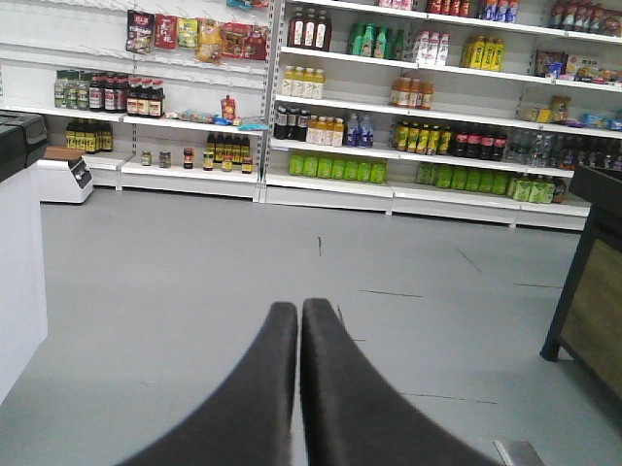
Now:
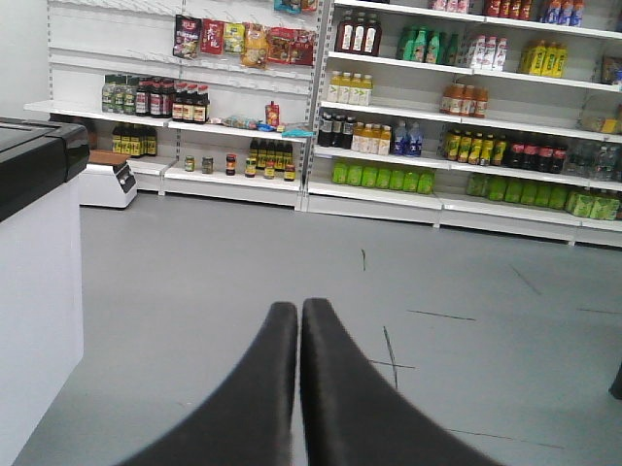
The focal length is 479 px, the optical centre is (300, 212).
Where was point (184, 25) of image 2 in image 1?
[136, 20]
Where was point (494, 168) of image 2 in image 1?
[440, 157]
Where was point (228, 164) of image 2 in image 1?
[186, 158]
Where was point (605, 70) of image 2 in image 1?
[539, 63]
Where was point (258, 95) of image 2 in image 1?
[213, 89]
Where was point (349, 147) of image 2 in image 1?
[304, 139]
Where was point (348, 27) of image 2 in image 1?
[299, 23]
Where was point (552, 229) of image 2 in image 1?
[494, 213]
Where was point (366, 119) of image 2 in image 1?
[320, 112]
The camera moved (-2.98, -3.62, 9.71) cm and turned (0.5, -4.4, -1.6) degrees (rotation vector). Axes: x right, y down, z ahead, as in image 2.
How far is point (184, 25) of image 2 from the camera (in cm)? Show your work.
In image 1: (136, 20)
Lens distortion: small
Without the rotation = (136, 20) rotated by (-0.5, 4.4, 1.6) degrees = (182, 25)
Shift in x = 182 - 184 = -2 px, too small to triangulate
Depth by eye ≈ 311.8 cm
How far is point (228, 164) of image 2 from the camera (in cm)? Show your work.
In image 1: (186, 158)
Lens distortion: small
Without the rotation = (186, 158) rotated by (-0.5, 4.4, 1.6) degrees = (226, 160)
Shift in y = 160 - 164 = -4 px, too small to triangulate
Depth by eye ≈ 326.5 cm
